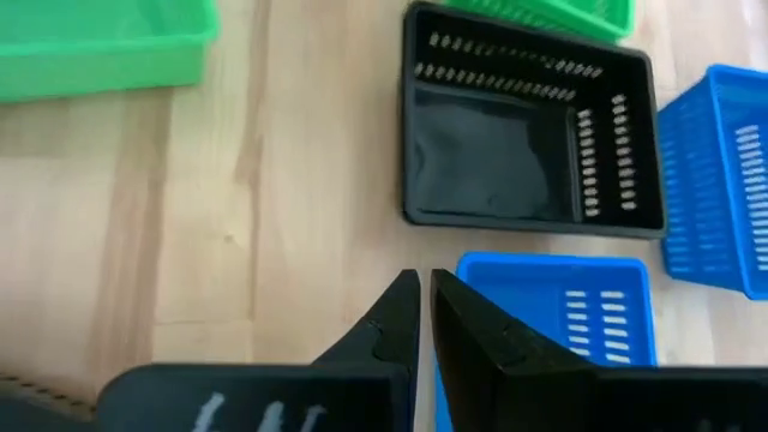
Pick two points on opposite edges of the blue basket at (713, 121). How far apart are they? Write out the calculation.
Actual size ≈ 14.1 cm
Edge pixels: (714, 66), (714, 285)
Size in pixels = 285 − 66 = 219 px
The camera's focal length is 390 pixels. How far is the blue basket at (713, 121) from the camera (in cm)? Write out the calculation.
Depth = focal length × actual size ÷ size in pixels = 390 × 14.1 ÷ 219 = 25.1 cm
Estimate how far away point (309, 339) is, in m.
0.206
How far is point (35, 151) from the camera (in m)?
0.184
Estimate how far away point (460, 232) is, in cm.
24.1
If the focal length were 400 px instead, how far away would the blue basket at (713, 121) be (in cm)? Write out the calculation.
Depth = focal length × actual size ÷ size in pixels = 400 × 14.1 ÷ 219 = 25.8 cm
